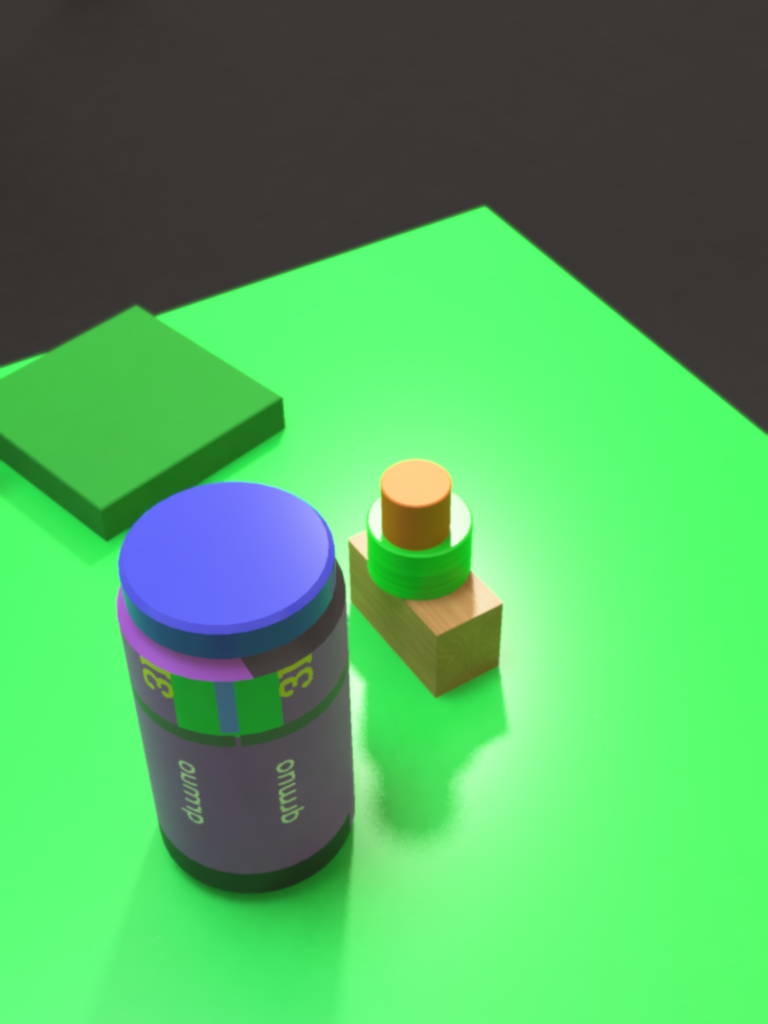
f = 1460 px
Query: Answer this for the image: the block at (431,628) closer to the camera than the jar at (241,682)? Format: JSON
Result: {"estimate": false}
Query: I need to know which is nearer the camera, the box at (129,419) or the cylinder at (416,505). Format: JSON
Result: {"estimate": "cylinder"}
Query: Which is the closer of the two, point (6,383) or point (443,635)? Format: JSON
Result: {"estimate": "point (443,635)"}
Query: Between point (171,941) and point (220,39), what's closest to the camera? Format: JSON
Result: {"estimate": "point (171,941)"}
